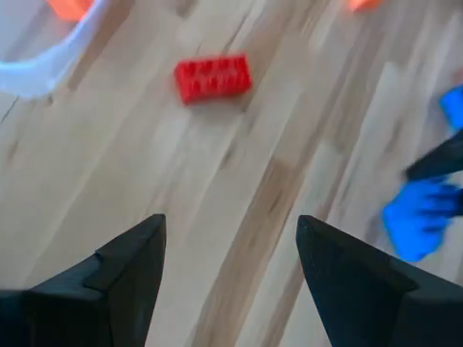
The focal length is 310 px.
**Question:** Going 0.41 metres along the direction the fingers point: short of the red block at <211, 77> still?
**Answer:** no

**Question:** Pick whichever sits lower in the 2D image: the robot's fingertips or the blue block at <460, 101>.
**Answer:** In the 2D image, the robot's fingertips appear lower than the blue block at <460, 101>.

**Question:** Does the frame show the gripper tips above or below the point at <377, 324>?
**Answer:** In the frame, the gripper tips are above the point at <377, 324>.

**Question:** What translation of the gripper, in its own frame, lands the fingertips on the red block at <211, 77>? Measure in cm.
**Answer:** Shift 0.8 centimetres left, 4.3 centimetres up and 18.8 centimetres forward.

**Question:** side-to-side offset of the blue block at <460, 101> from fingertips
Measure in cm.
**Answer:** It's 31.4 centimetres right.

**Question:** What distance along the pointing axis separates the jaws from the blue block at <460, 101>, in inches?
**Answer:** The blue block at <460, 101> is 12.3 inches ahead.

